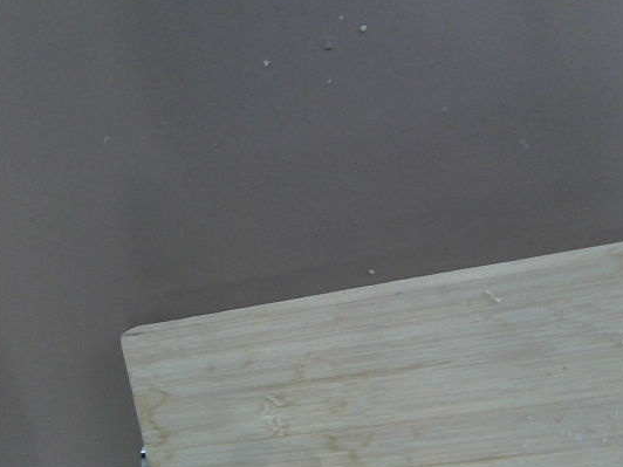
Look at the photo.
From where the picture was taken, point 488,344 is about 23.7 centimeters away.
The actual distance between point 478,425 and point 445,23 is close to 18.3 centimeters.
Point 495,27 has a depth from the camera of 24.9 centimeters.
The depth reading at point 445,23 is 25.2 centimeters.
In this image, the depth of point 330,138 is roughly 26.3 centimeters.
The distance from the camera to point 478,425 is 23.9 centimeters.
